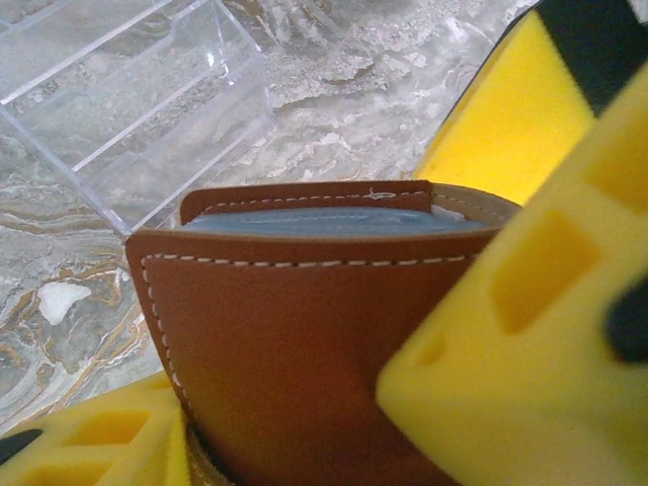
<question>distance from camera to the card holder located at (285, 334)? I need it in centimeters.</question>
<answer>The card holder located at (285, 334) sits about 5.3 cm away.</answer>
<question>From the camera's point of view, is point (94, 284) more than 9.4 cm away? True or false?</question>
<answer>True</answer>
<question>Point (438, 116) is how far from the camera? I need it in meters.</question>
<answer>0.266 m.</answer>
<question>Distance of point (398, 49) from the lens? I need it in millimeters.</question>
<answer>It's about 269 mm away.</answer>
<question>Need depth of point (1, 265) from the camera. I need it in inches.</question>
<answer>Estimated at 7.1 in.</answer>
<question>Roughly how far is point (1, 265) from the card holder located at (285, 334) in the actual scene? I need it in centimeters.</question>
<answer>Approximately 19.4 cm.</answer>
